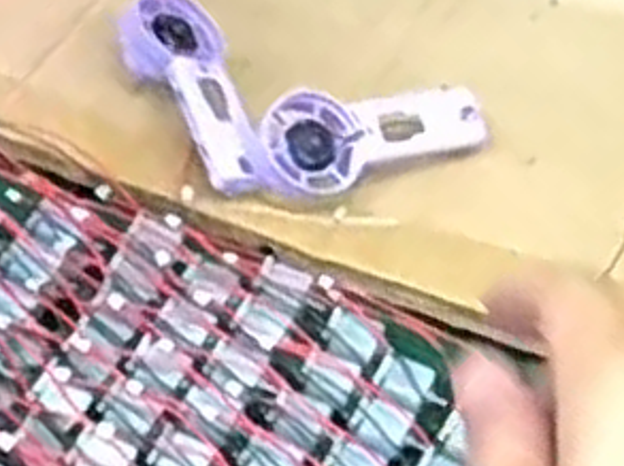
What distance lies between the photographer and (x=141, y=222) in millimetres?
516

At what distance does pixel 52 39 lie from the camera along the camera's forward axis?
57.3cm

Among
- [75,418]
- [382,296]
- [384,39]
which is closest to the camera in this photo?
[75,418]

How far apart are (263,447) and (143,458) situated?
0.039 m

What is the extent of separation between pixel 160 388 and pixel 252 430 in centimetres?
3.4

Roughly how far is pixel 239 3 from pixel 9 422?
0.715ft

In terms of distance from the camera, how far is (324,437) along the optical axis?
1.559 ft

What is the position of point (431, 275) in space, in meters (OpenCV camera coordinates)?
(0.044, 0.016, 0.521)

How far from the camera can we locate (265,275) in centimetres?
51.1

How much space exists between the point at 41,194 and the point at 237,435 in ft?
0.371

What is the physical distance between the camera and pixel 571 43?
2.013ft

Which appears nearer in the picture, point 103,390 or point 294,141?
point 103,390

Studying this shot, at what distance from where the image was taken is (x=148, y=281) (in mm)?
502

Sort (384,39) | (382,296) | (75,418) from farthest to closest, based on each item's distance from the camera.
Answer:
(384,39), (382,296), (75,418)

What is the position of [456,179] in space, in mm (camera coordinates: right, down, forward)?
(57, -21, 553)

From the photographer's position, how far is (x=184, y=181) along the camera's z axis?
0.526 meters

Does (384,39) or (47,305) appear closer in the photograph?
(47,305)

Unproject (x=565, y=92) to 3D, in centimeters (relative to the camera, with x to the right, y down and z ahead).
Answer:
(10.6, -5.9, 59.1)

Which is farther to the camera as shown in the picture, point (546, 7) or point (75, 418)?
point (546, 7)

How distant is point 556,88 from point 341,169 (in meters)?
0.119

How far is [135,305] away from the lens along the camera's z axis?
495mm

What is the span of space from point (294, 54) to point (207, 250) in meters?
0.106

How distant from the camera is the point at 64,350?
47.6cm
